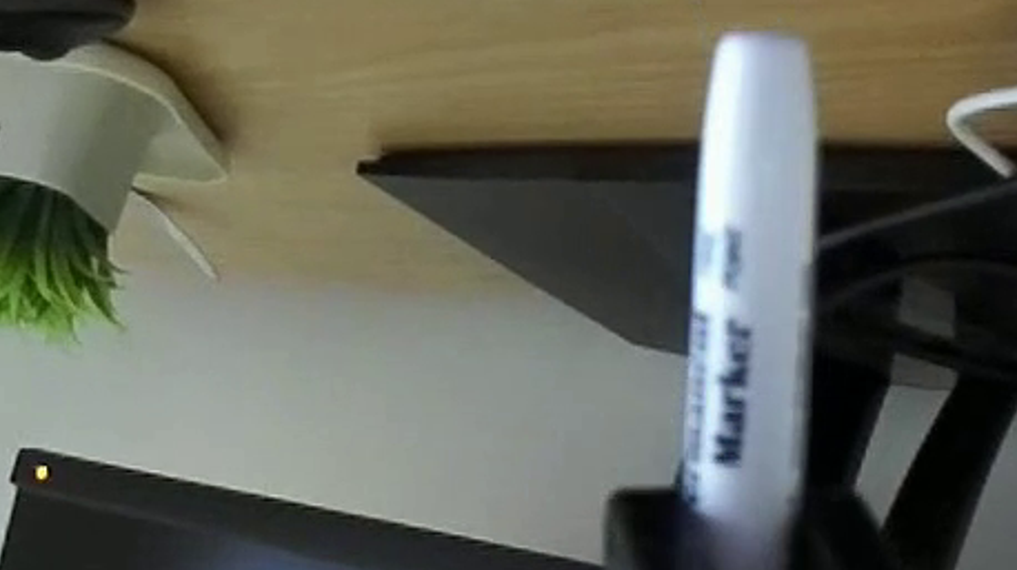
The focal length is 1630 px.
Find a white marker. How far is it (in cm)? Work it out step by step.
Location: (749, 336)
Opposite edges: (689, 365), (806, 371)
Apparent size = sqrt((806 - 689)^2 + (371 - 365)^2) = 117 px
Real size: about 1.1 cm
Distance = focal length * real size / apparent size = 1630 * 1.1 / 117 = 15.3 cm
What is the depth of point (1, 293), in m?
0.582
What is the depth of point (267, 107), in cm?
58.4
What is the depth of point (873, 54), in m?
0.417
